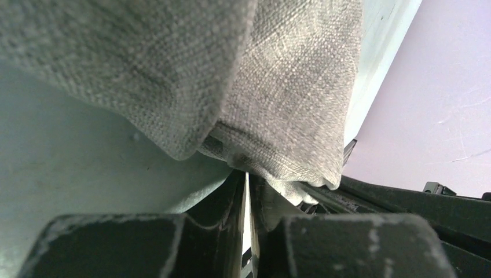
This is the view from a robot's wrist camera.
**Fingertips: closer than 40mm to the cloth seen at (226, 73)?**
No

